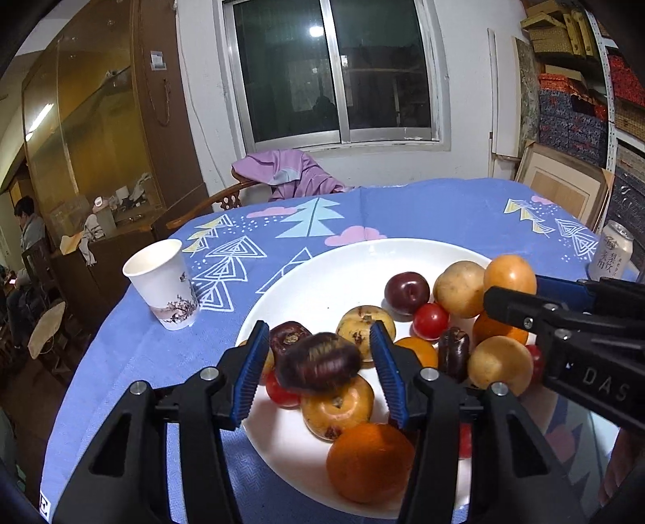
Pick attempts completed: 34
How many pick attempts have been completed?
34 pick attempts have been completed.

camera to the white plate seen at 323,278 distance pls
The estimated depth of the white plate seen at 323,278 from the camera is 0.250 m.

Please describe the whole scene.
A round table with a patterned blue tablecloth holds a large white plate of mixed fruit and vegetables, with a paper cup and a can nearby. Black gripper fingers with blue pads reach in over the plate. Behind the table are a chair with a purple cloth, a window, a wooden cabinet and shelves stacked with boxes or baskets.

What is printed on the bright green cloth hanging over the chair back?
The cloth over the chair is purple, not green.

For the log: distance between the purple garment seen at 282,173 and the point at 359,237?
In the real scene, the purple garment seen at 282,173 and the point at 359,237 are separated by 0.724 m, point to point.

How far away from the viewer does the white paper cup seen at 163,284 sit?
The camera is separated from the white paper cup seen at 163,284 by 0.208 m.

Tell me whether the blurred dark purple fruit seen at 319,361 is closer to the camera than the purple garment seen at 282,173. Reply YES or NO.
YES.

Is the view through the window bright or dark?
The view through the window is dark.

